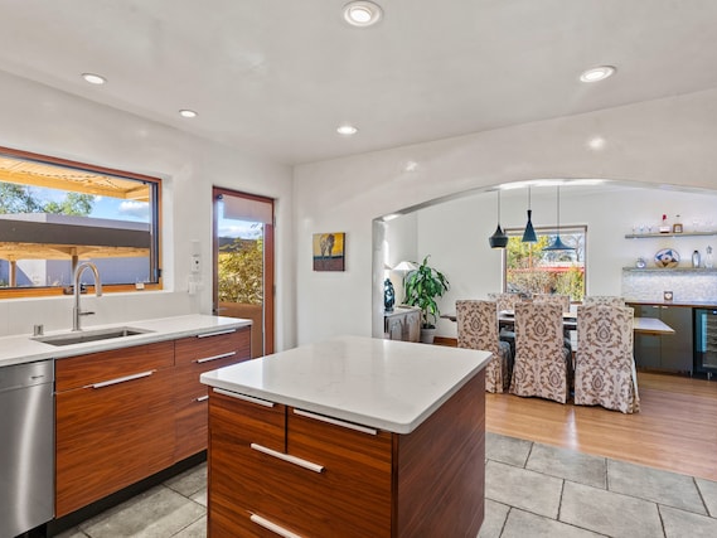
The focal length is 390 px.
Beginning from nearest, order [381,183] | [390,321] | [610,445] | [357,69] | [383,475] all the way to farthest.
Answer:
1. [383,475]
2. [357,69]
3. [610,445]
4. [381,183]
5. [390,321]

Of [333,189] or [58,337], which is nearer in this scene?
[58,337]

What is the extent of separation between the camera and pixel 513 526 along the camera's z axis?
6.74 feet

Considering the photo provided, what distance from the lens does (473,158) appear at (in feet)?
10.9

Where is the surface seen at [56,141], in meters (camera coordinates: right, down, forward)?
(-1.89, -0.79, 2.42)

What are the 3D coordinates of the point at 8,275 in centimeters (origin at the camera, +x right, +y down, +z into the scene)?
(-211, 4, 233)

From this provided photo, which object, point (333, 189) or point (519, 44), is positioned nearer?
point (519, 44)

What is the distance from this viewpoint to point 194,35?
74.2 inches

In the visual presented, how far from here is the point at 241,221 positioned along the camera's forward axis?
386 cm

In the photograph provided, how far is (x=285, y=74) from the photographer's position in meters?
2.29

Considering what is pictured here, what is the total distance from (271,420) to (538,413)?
315 centimetres

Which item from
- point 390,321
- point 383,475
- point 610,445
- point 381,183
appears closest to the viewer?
point 383,475

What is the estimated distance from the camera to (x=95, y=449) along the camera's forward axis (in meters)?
2.01

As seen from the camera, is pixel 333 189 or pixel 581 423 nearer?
pixel 581 423

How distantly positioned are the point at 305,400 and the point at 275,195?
10.5 feet

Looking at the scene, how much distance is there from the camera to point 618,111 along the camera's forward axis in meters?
2.78

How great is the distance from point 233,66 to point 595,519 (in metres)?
3.14

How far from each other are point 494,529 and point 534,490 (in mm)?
518

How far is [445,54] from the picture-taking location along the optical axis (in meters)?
2.07

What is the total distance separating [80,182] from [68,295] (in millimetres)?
792

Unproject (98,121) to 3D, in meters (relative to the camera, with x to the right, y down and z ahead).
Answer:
(-1.75, -0.99, 2.62)

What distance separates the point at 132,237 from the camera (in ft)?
9.78

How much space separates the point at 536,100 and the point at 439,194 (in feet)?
3.45
